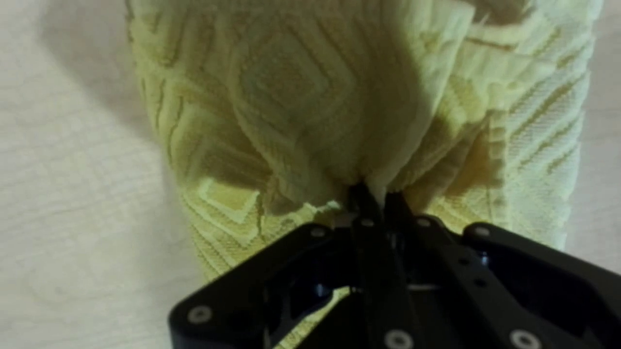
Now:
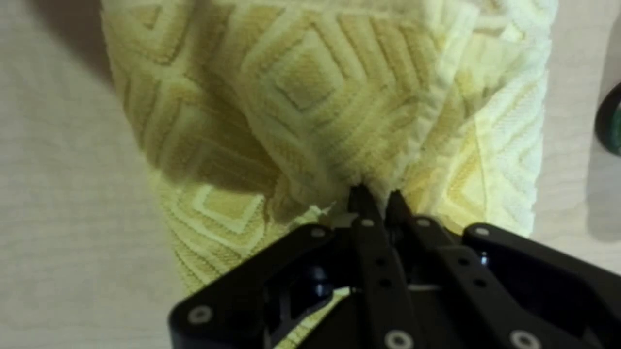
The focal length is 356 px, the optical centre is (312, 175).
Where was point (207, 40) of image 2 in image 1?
moved
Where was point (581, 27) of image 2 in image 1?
out of view
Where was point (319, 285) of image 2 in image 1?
on the gripper
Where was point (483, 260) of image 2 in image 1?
on the gripper
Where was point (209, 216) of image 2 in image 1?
moved
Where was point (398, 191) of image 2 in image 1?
moved
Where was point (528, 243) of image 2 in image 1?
on the gripper
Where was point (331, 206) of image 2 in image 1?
moved
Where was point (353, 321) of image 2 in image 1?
on the gripper
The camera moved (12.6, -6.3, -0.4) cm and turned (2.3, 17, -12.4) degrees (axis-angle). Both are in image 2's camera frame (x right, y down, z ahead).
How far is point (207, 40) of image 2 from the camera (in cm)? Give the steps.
Same point in image 1: it moved, so can't triangulate
Depth by eye ≈ 14.7 cm
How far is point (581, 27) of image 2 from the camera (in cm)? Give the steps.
Same point in image 1: out of view, so can't triangulate
Depth by eye ≈ 17.9 cm
